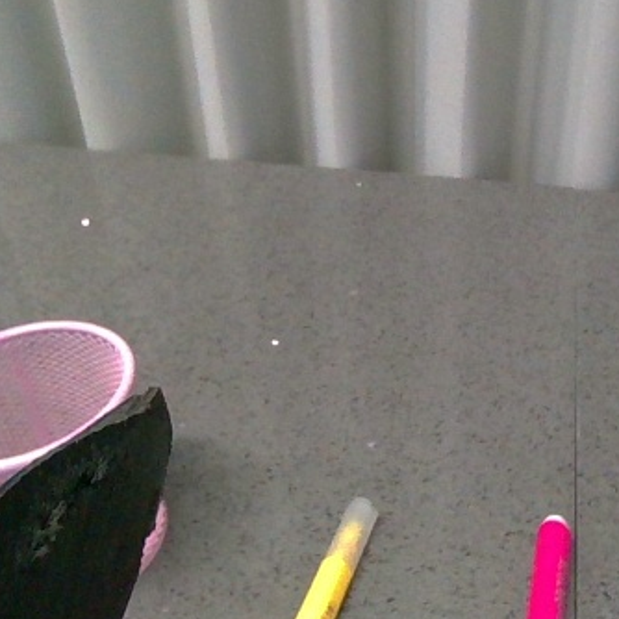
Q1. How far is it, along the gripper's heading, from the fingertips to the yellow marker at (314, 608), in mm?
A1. 119 mm.

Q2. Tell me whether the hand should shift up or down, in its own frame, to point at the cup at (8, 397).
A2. Down.

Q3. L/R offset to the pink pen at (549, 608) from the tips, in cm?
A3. 5.2 cm to the right.

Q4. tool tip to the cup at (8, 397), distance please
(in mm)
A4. 303 mm.

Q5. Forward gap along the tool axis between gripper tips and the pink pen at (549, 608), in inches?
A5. 4.8 in.

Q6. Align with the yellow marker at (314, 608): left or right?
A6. Left.

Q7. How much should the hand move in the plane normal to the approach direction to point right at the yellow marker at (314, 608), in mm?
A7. 47 mm to the left, 210 mm down.

